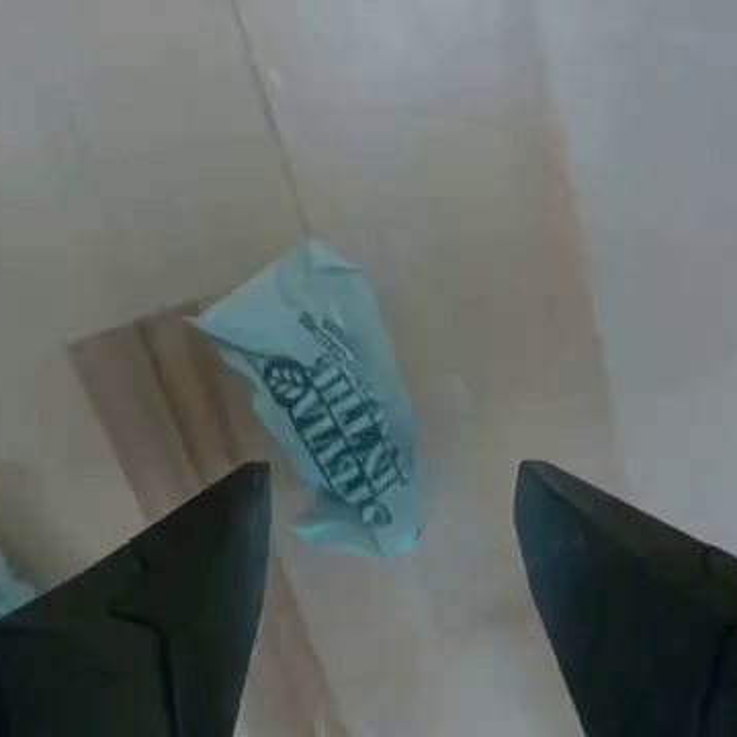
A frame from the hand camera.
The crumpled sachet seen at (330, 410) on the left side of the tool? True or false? True
